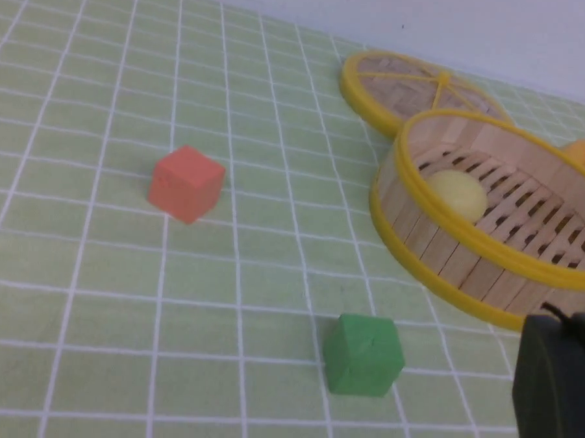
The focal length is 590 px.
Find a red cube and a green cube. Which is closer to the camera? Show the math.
Red cube: at (186, 183), depth: about 39.4 cm
Green cube: at (362, 346), depth: about 33.7 cm
Depths: 33.7 < 39.4
Closer to the camera: green cube
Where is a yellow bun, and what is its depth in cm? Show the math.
Location: (460, 190)
Edge pixels: (439, 171), (484, 212)
Size in the image = sqrt((484 - 439)^2 + (212 - 171)^2) = 61 px
Real size: about 4.8 cm
Distance from the camera = focal length * real size / size in the image = 590 * 4.8 / 61 = 46.4 cm
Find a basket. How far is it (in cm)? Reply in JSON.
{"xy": [524, 260], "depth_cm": 41.1}
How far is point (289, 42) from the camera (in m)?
0.726
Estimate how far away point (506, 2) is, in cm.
82.3
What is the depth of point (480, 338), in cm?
42.9
